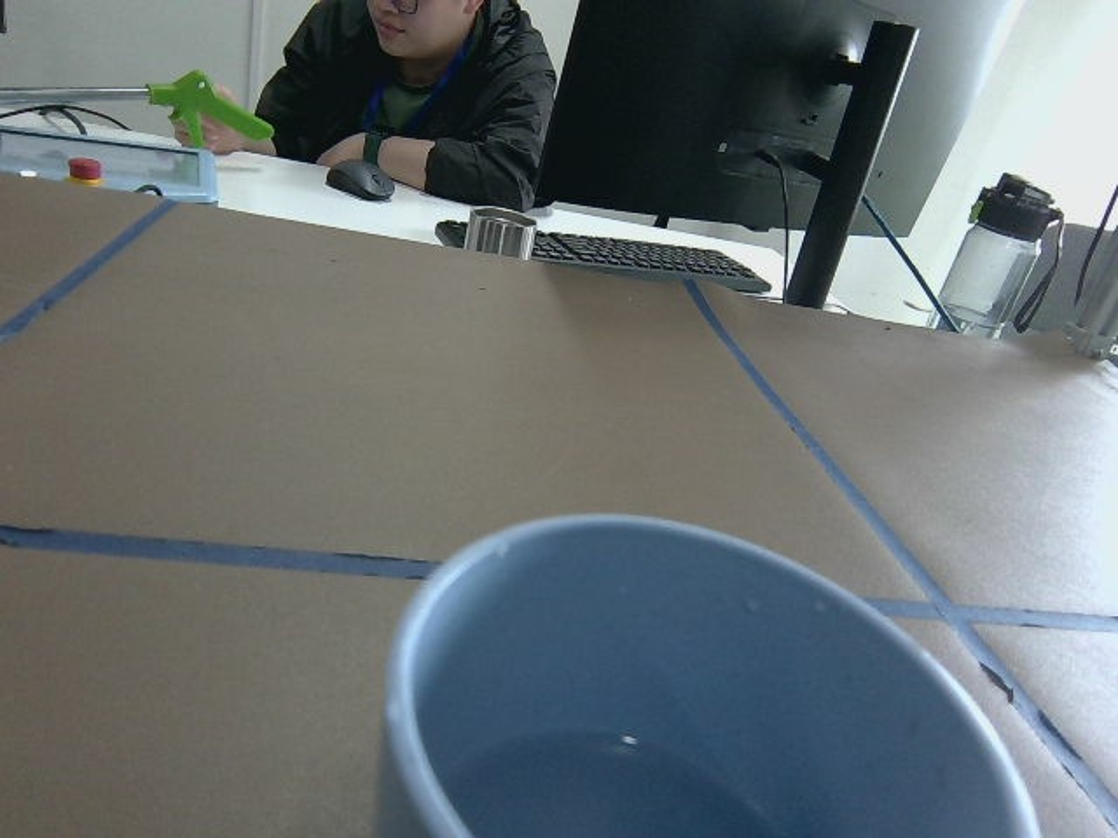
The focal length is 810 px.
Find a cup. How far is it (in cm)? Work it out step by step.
Pixel: (495, 231)
Opposite edges: (467, 225), (534, 238)
Apparent size = √((534 - 467)² + (238 - 225)²) = 68 px
Real size ≈ 5.8 cm
Distance from the camera = focal length × real size / apparent size = 810 × 5.8 / 68 = 69.1 cm
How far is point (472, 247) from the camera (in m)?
0.679
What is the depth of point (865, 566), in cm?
34.5
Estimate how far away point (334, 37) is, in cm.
126.5
